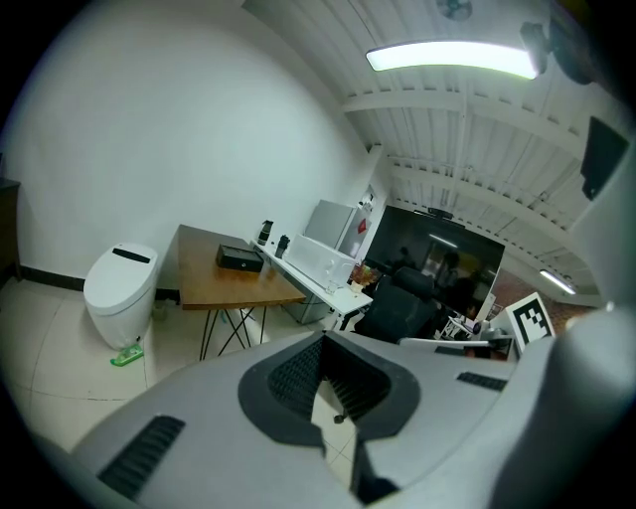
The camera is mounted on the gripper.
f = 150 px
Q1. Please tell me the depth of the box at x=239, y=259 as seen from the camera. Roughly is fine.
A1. 0.7 meters

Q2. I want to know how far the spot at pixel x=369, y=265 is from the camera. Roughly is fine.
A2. 1.5 meters

